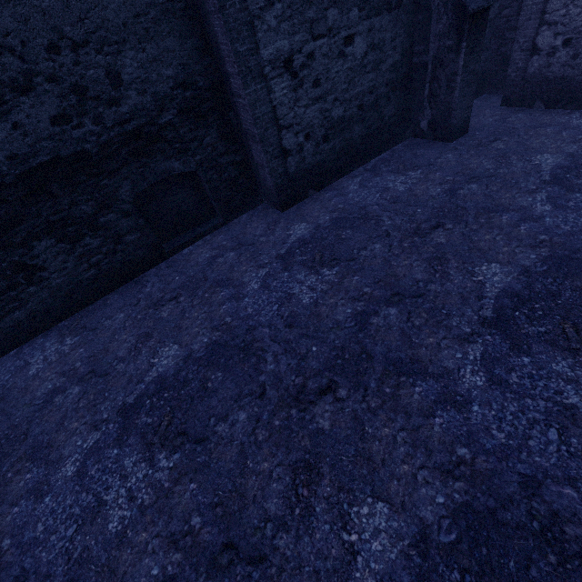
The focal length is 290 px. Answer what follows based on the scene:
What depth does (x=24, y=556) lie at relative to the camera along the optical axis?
292 centimetres

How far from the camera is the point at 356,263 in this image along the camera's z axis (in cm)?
470

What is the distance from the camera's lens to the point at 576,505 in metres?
2.21

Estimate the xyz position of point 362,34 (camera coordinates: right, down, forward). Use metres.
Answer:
(1.34, -4.84, 5.48)

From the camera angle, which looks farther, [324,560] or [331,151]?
[331,151]

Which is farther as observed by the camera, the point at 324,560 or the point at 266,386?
the point at 266,386

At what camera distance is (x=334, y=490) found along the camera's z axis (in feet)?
8.72

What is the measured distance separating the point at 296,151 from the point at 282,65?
142 cm

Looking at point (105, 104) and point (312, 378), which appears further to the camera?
point (105, 104)

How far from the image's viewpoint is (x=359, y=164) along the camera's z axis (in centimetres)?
698

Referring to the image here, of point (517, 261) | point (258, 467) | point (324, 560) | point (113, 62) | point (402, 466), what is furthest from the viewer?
point (113, 62)

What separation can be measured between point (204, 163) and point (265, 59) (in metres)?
2.07

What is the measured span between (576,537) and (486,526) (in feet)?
1.84

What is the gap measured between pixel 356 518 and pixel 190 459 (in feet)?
5.89

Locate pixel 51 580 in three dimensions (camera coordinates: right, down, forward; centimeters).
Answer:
(-224, 271, 272)

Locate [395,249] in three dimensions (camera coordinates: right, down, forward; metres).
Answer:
(1.68, -0.67, 4.70)

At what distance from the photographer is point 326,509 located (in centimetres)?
257

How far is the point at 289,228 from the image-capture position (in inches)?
233

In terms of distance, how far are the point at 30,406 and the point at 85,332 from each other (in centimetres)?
133

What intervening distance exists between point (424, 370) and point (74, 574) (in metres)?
3.94

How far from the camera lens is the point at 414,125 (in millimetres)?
7223

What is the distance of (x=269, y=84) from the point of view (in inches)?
197

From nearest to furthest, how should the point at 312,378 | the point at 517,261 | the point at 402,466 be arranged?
the point at 402,466, the point at 312,378, the point at 517,261
